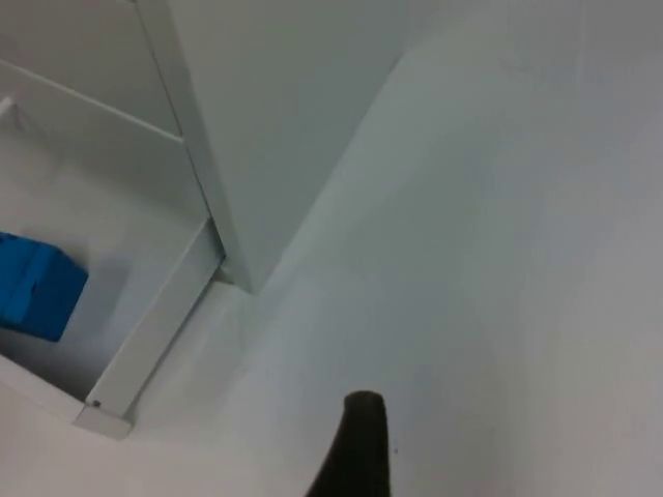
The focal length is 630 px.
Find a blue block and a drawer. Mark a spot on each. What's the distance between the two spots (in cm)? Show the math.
Blue block: pixel (39, 305), depth ≈ 38.7 cm
Drawer: pixel (99, 185), depth ≈ 45.7 cm
Difference in the image plane ≈ 8.3 cm
Depth difference = 45.7 - 38.7 = 7.0 cm
Straight-line distance = √(difference in the image plane² + depth difference²) = √(8.3² + 7.0²) = 10.9 cm
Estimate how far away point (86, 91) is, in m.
0.306
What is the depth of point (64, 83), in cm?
31.0
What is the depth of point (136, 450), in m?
0.397
